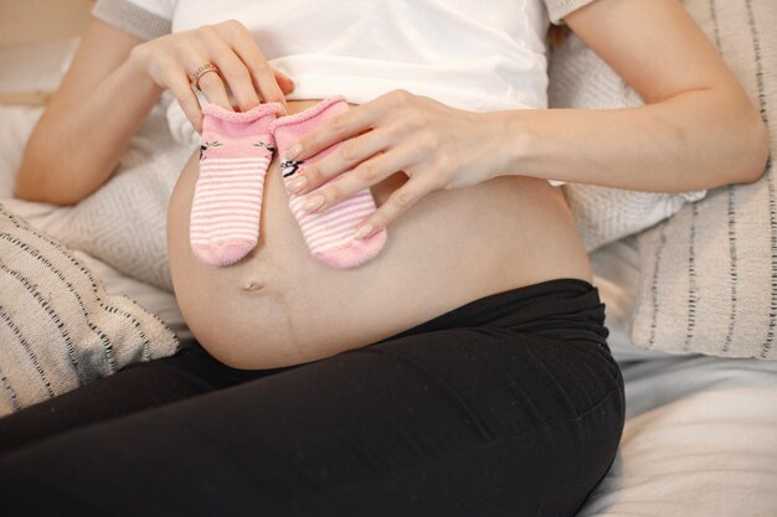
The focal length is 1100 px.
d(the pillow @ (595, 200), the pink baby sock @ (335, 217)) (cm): 29
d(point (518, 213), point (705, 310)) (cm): 18
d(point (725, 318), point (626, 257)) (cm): 15
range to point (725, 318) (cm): 89
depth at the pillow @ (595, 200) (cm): 98
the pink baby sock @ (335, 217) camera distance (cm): 80
